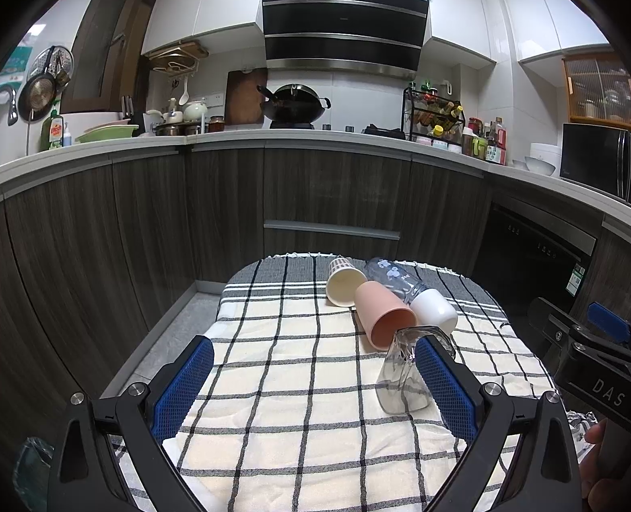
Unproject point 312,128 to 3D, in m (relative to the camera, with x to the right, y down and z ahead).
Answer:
(-0.012, -0.612, 1.074)

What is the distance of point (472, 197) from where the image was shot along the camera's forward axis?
0.92 metres

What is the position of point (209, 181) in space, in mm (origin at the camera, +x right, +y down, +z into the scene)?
(-472, -335, 997)

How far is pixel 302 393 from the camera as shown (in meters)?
0.26

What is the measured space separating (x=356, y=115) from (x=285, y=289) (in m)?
1.30

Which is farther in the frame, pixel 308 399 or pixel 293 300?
pixel 293 300

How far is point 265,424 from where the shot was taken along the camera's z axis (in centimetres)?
21.4

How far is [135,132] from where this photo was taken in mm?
969

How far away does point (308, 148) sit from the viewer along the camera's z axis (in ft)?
3.01

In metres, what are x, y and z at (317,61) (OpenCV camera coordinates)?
(0.015, -1.145, 1.119)

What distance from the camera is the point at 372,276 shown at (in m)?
0.44

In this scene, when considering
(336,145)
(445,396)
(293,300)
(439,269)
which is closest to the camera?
(445,396)

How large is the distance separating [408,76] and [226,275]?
1.56 metres

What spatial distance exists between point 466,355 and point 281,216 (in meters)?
0.89

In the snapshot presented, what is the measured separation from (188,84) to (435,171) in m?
1.63

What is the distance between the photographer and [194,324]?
1.03 metres

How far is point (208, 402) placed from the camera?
8.96 inches

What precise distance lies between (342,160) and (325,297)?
0.66m

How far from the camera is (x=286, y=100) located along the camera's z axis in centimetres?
96.1

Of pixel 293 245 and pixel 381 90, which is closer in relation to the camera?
pixel 293 245

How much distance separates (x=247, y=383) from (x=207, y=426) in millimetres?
77

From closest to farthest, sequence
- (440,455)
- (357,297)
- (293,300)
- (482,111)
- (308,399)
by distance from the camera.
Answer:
1. (440,455)
2. (308,399)
3. (357,297)
4. (293,300)
5. (482,111)
